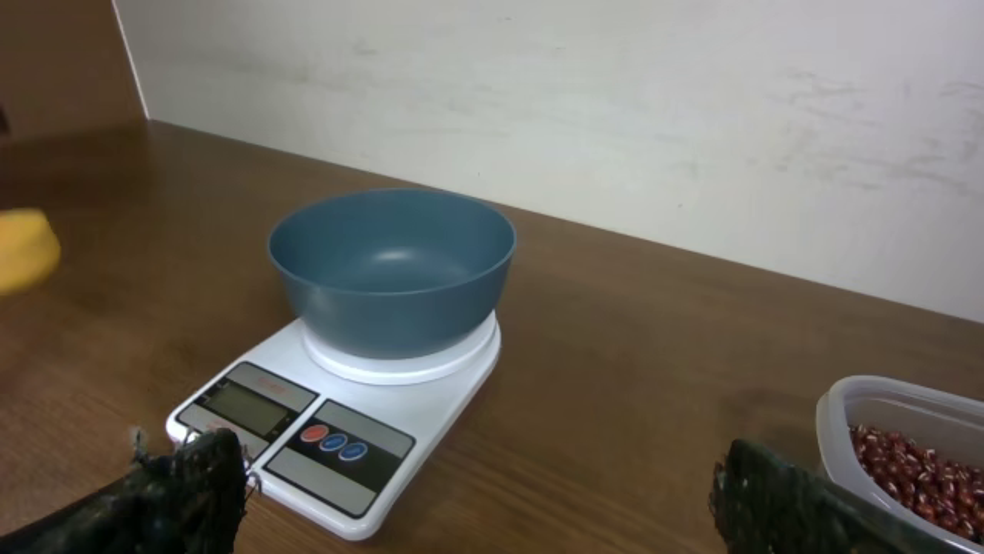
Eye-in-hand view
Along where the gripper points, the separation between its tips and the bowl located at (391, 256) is 32.0 cm.
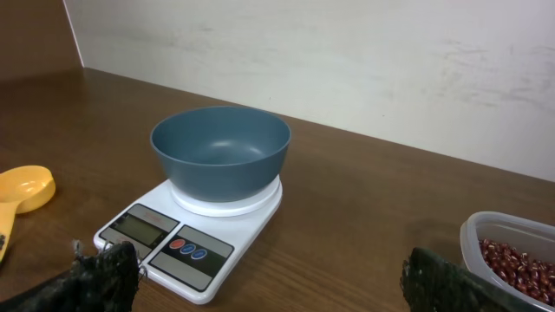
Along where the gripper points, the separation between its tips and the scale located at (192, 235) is 16.9 cm.
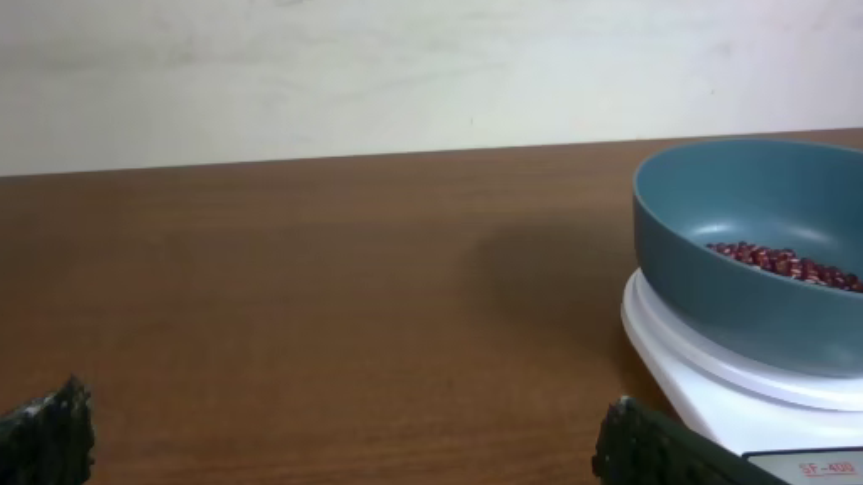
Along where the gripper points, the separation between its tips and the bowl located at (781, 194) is 25.1 cm.
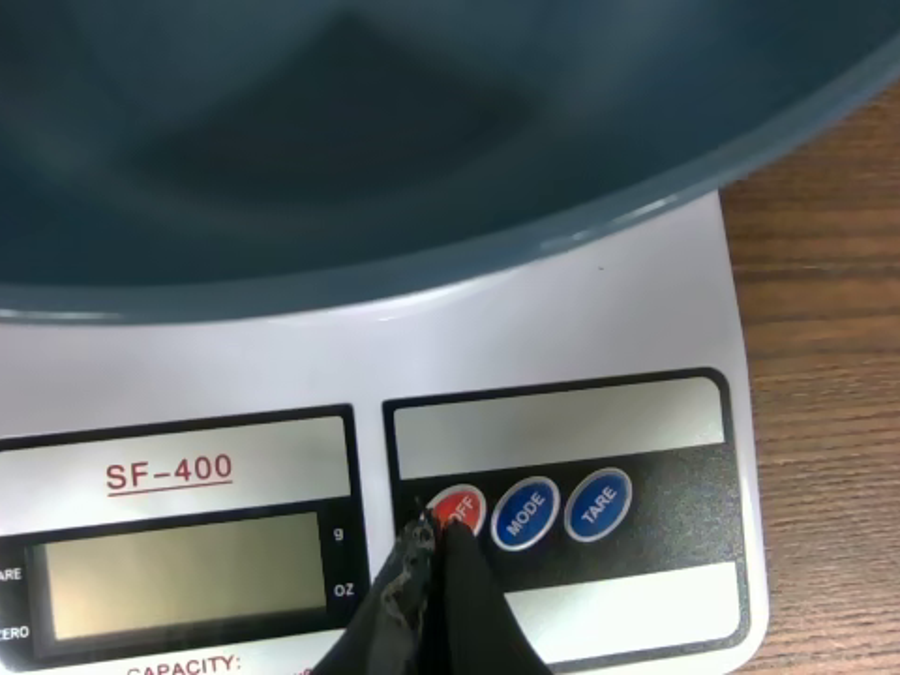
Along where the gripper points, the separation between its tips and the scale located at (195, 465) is 2.0 cm.
